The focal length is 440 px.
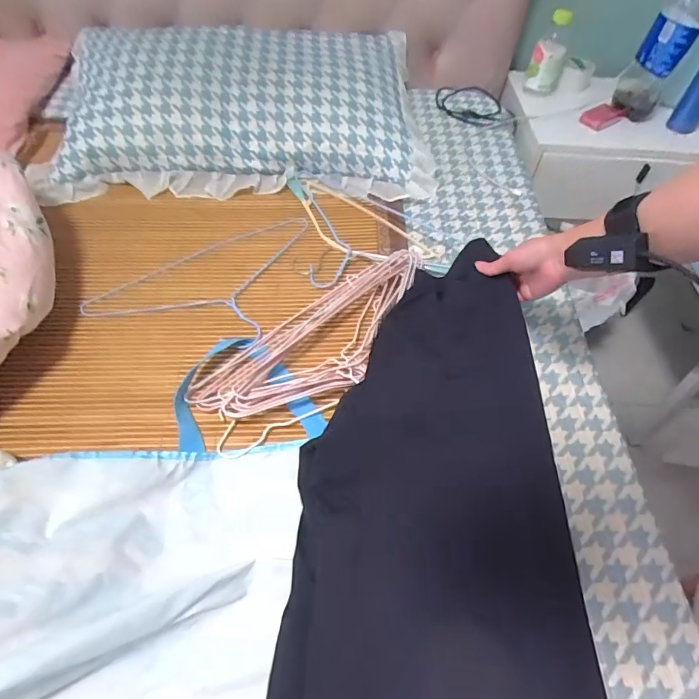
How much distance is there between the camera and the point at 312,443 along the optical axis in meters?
0.523

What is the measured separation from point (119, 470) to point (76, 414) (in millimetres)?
165

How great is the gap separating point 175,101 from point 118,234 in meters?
0.284

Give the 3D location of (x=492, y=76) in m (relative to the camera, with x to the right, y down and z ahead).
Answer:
(0.382, -0.727, 1.176)

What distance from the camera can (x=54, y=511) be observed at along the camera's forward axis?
43.8 centimetres

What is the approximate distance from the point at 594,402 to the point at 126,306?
714mm

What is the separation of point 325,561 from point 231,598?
0.332ft

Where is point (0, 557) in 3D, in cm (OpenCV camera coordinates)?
(-30.2, 18.0, 38.2)

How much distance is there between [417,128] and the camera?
3.218 ft

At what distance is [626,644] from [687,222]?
16.02 inches

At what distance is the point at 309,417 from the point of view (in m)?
0.592

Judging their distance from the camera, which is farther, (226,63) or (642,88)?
(642,88)

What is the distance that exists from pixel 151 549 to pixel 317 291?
0.443m

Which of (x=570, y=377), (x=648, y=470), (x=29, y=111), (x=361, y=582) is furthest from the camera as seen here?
(x=648, y=470)

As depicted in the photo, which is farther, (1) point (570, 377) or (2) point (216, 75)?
(2) point (216, 75)

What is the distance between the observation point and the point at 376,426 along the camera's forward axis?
0.553m

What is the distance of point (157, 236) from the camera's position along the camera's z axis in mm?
795

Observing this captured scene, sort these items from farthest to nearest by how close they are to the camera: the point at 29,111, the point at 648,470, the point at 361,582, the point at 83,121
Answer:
the point at 648,470
the point at 29,111
the point at 83,121
the point at 361,582

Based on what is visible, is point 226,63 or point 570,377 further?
point 226,63

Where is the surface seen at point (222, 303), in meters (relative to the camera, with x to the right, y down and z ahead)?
(-0.204, -0.074, 0.710)

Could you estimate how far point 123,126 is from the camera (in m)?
0.830

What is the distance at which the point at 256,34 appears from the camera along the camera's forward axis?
3.120 feet

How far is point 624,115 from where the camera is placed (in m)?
1.045
